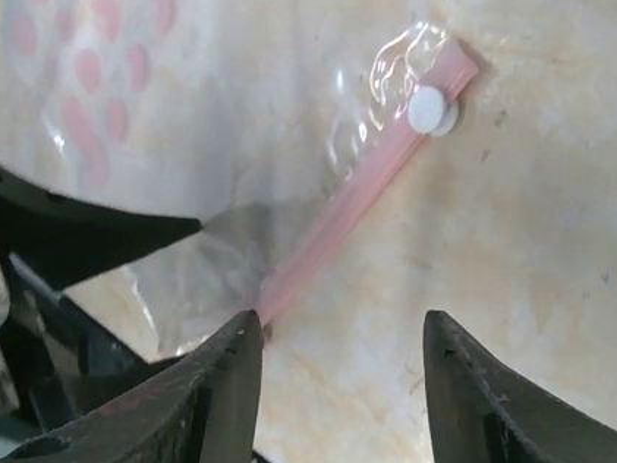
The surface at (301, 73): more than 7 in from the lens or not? Yes
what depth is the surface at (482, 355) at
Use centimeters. 11.1 cm from the camera.
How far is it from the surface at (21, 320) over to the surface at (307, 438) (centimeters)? approx 13.8 cm
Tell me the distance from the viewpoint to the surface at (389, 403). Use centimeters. Depth: 25.8 cm.
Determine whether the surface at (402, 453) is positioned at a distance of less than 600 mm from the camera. Yes
